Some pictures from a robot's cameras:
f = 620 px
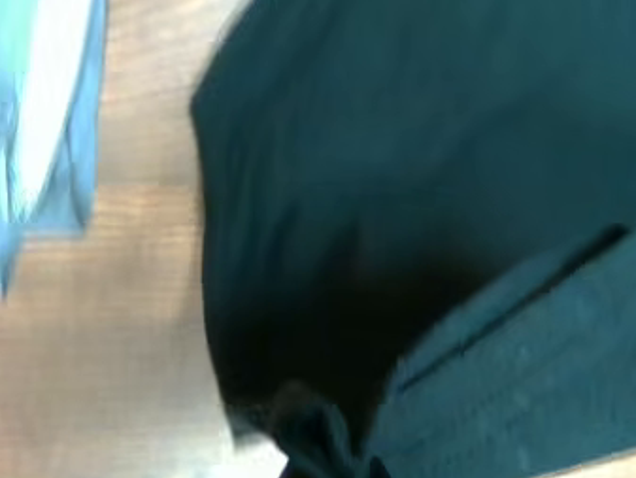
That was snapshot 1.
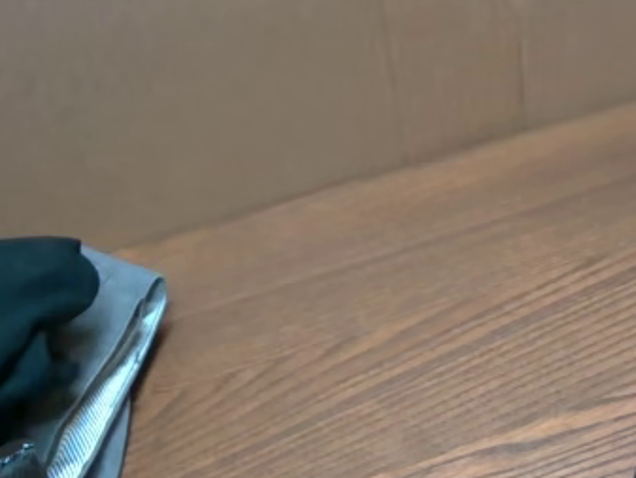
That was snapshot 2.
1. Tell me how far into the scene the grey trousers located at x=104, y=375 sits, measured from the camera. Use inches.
14.4
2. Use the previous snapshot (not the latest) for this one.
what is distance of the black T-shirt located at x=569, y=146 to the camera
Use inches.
13.5
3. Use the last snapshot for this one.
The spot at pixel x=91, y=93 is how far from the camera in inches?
21.9
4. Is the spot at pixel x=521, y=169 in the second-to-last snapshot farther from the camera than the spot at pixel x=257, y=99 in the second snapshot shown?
No
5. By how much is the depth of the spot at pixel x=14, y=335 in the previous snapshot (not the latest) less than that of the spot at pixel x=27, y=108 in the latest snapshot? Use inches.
8.6
